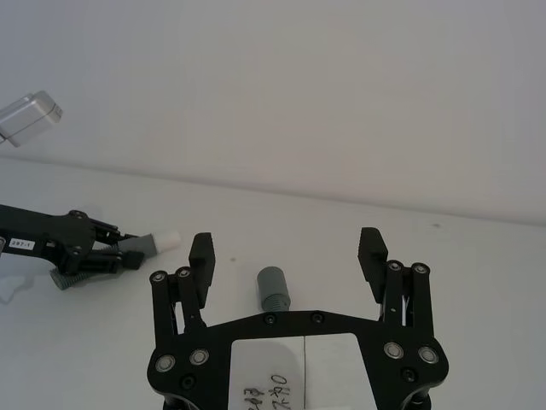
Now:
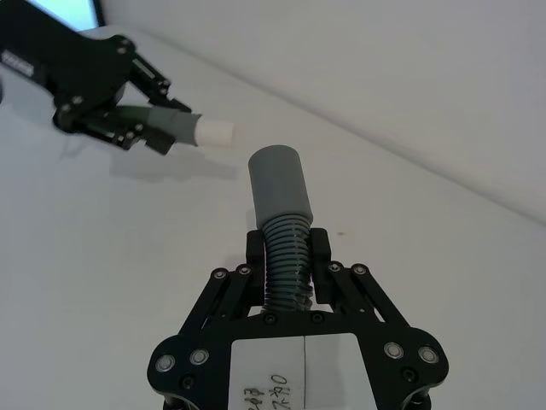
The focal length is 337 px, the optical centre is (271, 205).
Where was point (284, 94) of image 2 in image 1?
[172, 173]
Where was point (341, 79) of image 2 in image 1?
[214, 153]
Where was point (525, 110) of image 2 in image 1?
[339, 153]
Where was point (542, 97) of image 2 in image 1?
[344, 144]
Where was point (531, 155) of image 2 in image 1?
[354, 182]
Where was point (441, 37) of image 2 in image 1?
[273, 115]
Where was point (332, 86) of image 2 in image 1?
[209, 160]
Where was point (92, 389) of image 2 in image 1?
out of view
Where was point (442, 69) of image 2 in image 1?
[281, 135]
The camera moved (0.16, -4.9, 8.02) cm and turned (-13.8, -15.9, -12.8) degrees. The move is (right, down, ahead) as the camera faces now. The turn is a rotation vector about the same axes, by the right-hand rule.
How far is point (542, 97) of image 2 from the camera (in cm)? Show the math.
In image 1: (344, 144)
Lens distortion: small
With the camera's turn undone = (344, 144) rotated by (13.8, 15.9, 12.8) degrees = (486, 75)
Disparity in x = 486 - 542 = -56 px
Pixels from centre = 486 - 271 = 215 px
Depth = (focal length · move right - pixels from centre · move ahead) / disparity = (337 · 0.16 - 215 · 8.02) / (-56) = (53.92 - 1724.3) / (-56) = -1670.38 / (-56) = 29.8 cm
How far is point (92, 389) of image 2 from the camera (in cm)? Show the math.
In image 1: out of view, so can't triangulate
Estimated depth ≈ 20.5 cm
